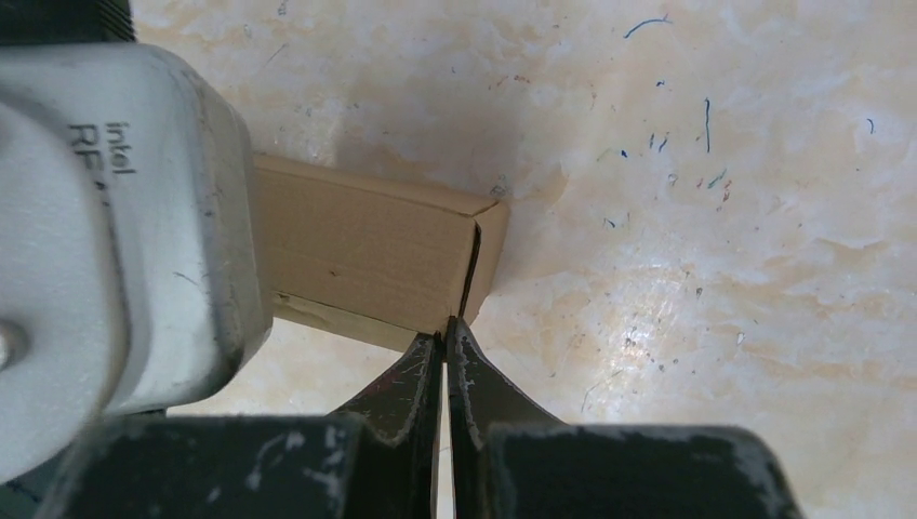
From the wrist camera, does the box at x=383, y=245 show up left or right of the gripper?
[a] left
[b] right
a
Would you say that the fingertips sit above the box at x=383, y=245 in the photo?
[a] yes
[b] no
b
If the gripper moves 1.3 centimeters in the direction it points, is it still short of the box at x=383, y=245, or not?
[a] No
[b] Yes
b
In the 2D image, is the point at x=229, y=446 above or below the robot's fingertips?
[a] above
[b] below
b
